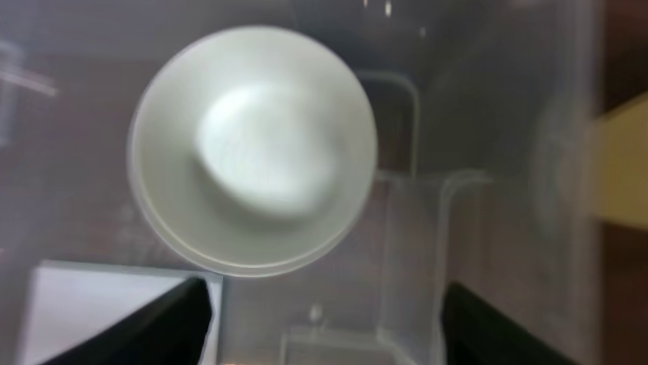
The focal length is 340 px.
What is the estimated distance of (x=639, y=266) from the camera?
220 mm

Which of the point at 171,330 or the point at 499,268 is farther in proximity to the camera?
the point at 499,268

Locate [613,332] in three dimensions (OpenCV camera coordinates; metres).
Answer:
(0.184, 0.095, 0.217)

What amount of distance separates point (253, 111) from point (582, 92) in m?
0.223

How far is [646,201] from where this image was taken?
0.159m

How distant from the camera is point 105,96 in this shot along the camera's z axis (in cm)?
23.2

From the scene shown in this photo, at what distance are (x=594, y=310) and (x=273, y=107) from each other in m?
0.243

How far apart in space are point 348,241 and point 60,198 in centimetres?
19.5

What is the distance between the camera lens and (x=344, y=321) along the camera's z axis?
219 millimetres

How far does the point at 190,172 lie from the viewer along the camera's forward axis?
19.5cm

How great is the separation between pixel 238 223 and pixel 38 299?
147mm

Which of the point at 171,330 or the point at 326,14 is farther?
the point at 326,14

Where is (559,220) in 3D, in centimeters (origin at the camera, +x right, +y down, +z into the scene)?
(15.5, 2.5, 22.4)

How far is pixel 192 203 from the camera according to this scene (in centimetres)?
18.8

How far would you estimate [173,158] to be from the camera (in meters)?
0.183

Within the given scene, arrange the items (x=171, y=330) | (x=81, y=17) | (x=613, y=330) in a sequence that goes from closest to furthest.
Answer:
(x=171, y=330), (x=613, y=330), (x=81, y=17)

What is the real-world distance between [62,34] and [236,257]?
0.701 ft

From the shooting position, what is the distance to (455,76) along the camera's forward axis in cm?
23.5

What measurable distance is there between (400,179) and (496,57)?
109 millimetres

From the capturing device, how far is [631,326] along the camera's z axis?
0.217 metres

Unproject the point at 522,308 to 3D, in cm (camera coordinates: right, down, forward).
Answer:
(12.7, 8.1, 21.9)

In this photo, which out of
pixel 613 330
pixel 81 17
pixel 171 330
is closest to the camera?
pixel 171 330
